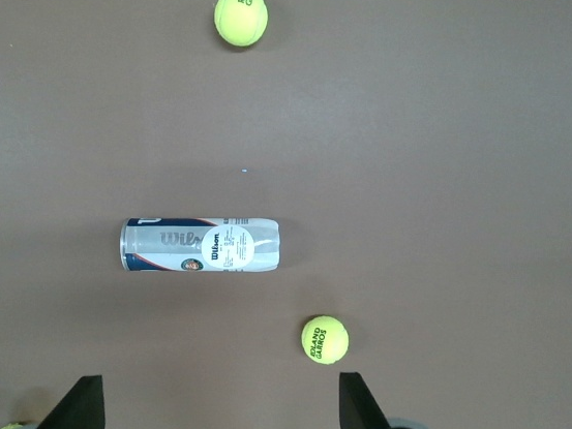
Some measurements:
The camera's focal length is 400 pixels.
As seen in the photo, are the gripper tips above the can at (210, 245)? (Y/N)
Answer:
N
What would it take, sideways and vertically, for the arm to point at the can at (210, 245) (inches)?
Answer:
left: 1.4 inches; up: 0.1 inches
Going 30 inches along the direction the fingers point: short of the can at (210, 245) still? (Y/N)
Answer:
N
